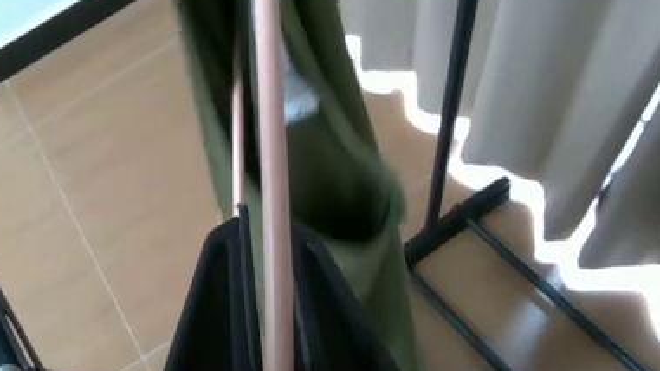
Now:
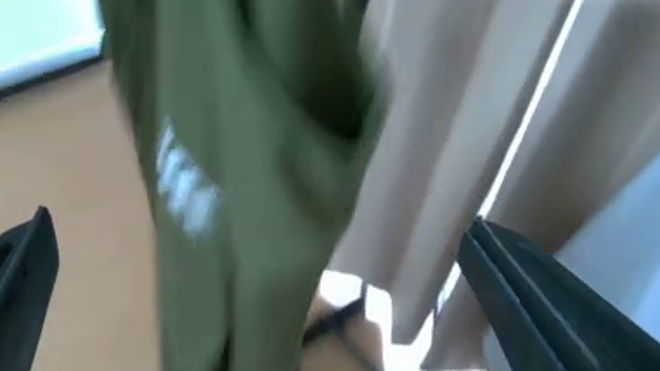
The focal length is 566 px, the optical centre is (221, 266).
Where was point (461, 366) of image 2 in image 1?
[633, 261]
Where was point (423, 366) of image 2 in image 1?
[581, 261]
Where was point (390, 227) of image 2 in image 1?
[539, 100]
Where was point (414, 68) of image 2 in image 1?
out of view
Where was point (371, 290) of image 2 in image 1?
[515, 175]
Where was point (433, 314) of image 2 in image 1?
[598, 202]
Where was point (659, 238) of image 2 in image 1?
out of view
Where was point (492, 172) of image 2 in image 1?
out of view
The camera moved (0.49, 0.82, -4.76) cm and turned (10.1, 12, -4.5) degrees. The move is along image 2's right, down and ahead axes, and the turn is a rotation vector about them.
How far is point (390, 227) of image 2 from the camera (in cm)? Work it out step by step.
Match in image 1: (539, 100)
Lens distortion: small
With the camera's turn undone = (539, 100) rotated by (-10.1, -12, 4.5) degrees = (397, 232)
Parallax in x = 397 - 390 = 7 px, too small to triangulate
Depth ≈ 116.5 cm
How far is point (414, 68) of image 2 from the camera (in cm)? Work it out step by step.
Match in image 1: out of view, so can't triangulate
Depth ≈ 87.2 cm
